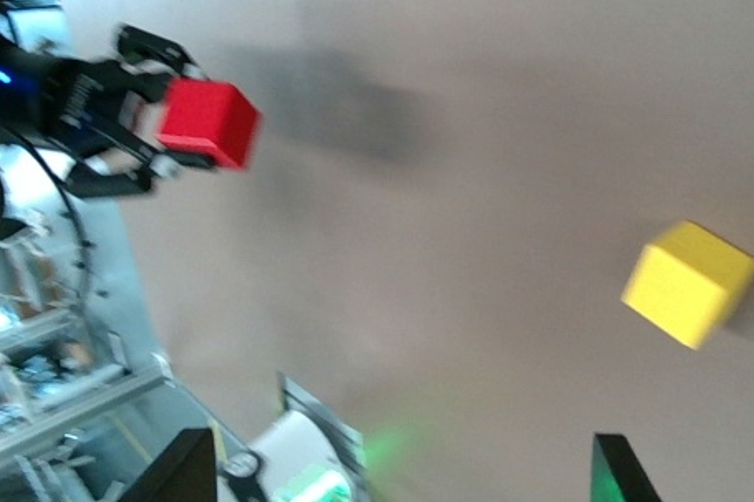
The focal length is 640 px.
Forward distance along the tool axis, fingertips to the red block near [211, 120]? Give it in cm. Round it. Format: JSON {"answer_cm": 32}
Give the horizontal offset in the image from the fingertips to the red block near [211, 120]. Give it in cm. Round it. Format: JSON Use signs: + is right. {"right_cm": -16}
